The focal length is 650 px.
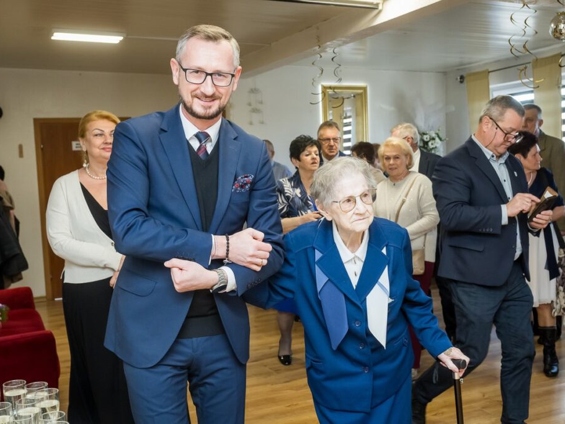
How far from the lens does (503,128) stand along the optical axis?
3.35m

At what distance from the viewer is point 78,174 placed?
3.22 meters

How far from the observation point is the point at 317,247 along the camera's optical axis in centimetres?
226

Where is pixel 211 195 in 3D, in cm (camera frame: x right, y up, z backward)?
(-21, 5, -195)

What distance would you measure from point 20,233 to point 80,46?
9.40 ft

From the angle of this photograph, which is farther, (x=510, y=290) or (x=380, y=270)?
(x=510, y=290)

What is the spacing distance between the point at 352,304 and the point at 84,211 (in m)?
1.54

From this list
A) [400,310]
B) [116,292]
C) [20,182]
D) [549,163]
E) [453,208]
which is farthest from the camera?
[20,182]

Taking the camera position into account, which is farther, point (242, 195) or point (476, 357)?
point (476, 357)

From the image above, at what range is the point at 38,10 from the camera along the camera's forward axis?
558cm

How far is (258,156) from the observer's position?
2.04 meters

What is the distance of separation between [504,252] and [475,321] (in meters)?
0.39

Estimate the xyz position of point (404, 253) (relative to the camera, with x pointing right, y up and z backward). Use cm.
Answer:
(44, -15, -233)

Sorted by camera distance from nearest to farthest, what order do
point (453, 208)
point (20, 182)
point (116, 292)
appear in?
point (116, 292)
point (453, 208)
point (20, 182)

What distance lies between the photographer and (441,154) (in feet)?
34.4

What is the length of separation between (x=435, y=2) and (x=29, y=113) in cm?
589

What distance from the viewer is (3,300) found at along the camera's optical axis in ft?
17.9

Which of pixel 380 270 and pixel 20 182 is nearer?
pixel 380 270

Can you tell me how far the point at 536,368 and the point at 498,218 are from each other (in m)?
2.18

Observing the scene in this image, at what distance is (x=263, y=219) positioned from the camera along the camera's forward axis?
2026 mm

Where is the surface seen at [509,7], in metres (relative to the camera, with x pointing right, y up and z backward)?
(2.14, 1.93, -6.14)

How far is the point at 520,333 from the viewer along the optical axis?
133 inches

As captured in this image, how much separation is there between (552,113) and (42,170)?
666cm
